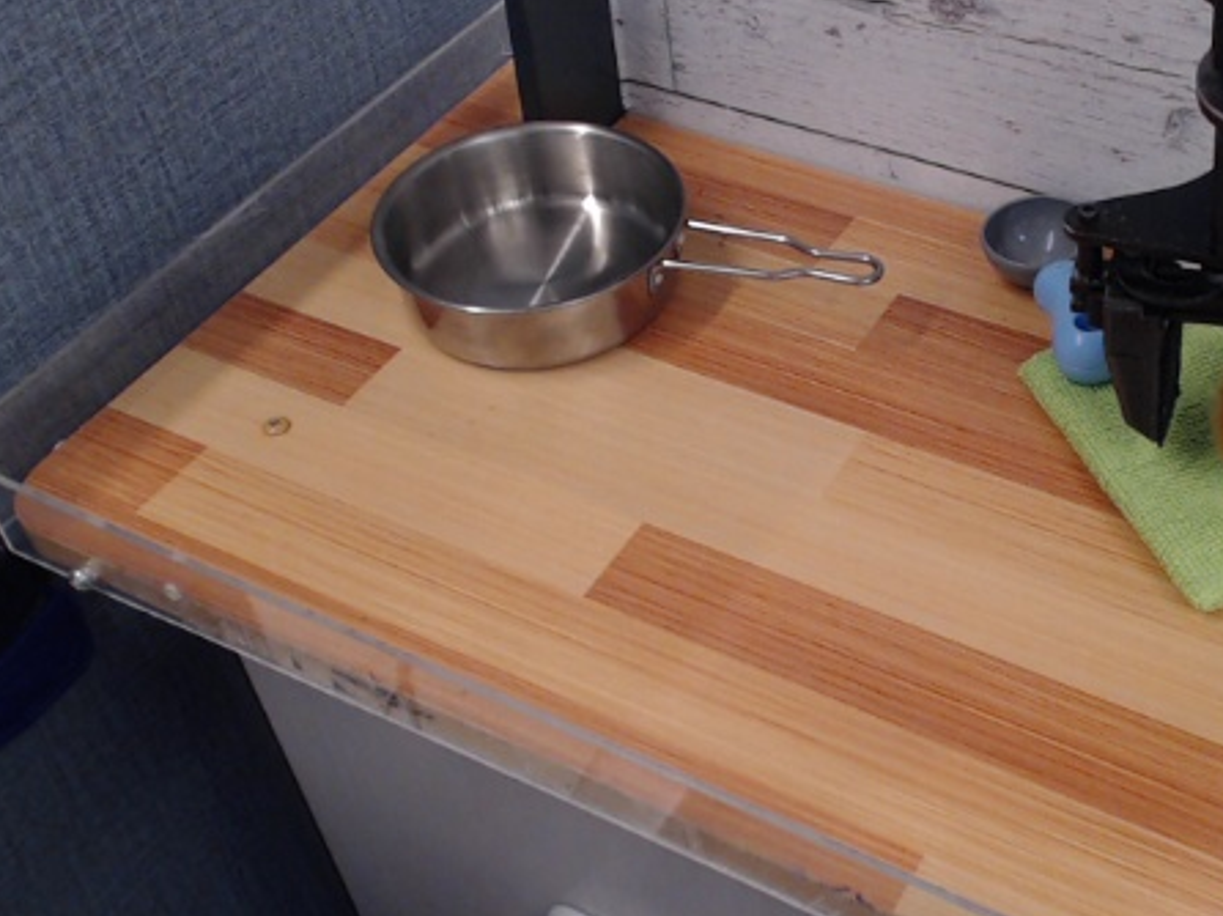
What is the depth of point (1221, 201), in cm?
38.8
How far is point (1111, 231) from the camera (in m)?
0.412
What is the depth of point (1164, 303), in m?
0.422
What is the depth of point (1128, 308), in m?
0.417
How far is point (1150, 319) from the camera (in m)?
0.417
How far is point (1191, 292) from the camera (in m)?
0.420
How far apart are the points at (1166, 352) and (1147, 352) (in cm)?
1.8
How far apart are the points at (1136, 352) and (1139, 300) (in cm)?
1.6
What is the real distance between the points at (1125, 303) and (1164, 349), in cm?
2.4
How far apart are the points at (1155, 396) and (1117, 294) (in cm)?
3.4
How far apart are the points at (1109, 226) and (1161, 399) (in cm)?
5.4
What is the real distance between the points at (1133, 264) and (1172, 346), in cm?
4.2
